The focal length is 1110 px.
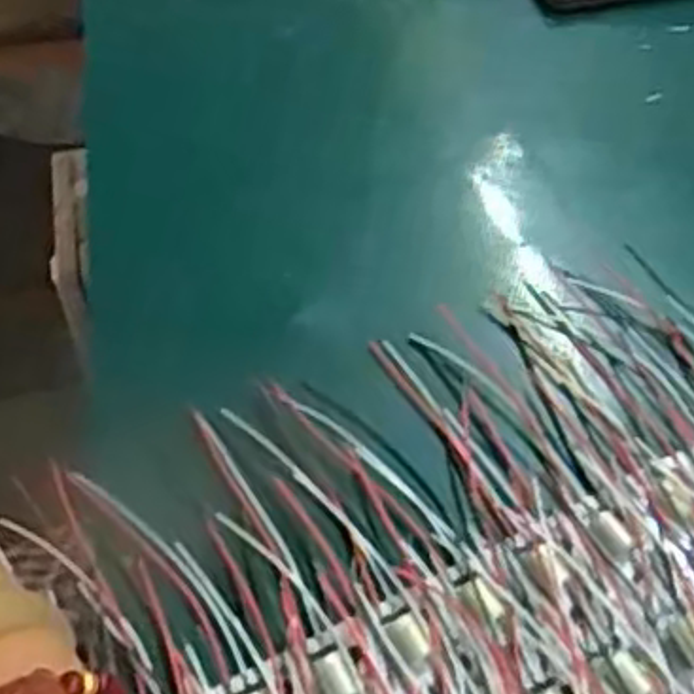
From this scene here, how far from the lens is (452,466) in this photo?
35.4 cm

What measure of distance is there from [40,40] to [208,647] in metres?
0.65

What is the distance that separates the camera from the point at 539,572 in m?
0.33

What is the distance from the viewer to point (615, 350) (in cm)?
38.4

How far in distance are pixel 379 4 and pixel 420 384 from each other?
0.708 feet

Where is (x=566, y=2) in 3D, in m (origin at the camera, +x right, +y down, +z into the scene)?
(0.103, -0.160, 0.502)

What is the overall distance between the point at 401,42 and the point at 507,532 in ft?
0.80

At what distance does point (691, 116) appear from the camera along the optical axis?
0.46 metres

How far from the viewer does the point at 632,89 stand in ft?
1.52

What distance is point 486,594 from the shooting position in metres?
0.32

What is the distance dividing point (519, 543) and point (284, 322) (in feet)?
0.37

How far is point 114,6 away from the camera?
0.53 m

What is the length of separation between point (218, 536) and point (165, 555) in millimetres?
16

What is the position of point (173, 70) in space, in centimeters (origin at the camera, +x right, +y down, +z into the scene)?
(-8.3, -13.1, 51.5)

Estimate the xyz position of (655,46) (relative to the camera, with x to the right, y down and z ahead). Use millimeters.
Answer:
(138, -135, 485)

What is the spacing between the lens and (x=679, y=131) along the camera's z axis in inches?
17.77

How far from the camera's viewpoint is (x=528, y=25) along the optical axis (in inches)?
19.45

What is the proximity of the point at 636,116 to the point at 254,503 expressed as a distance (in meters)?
0.24
